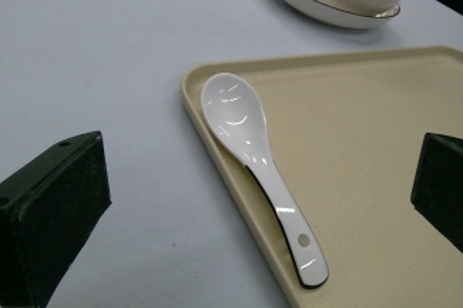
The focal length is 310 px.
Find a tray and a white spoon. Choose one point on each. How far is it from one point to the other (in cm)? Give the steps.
Tray: at (388, 143), depth ≈ 23.8 cm
White spoon: at (261, 164), depth ≈ 18.5 cm
Difference across the image ≈ 10.5 cm
Depth difference = 23.8 - 18.5 = 5.3 cm
Straight-line distance = √(difference across the image² + depth difference²) = √(10.5² + 5.3²) = 11.8 cm
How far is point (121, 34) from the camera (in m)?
0.261
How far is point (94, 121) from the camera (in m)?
0.192
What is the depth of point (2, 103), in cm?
18.6
